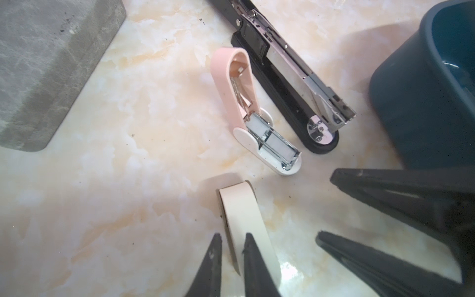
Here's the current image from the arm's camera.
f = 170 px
in the photo, does the smooth cream stapler at [241, 210] have to go down or up to get to the tray at [411, 103]? up
To steer the gripper toward the black stapler at [290, 61], which vertical direction in the image is correct? up
In the direction the gripper is pointing, would moving 0.83 inches leave the fingertips short of the pink stapler at [231, 85]? Reply YES or NO. YES
